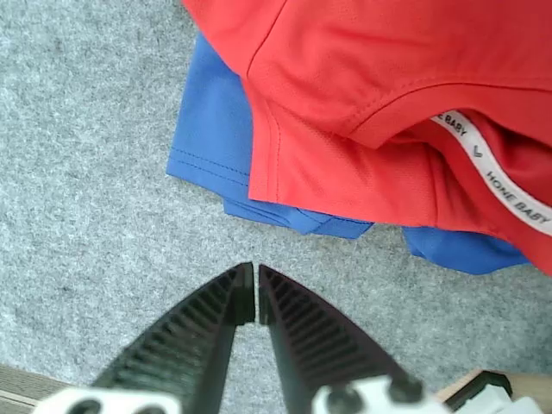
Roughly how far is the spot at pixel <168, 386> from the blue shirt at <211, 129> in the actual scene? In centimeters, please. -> 16.3 cm
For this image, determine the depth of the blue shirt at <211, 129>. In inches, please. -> 8.7 in
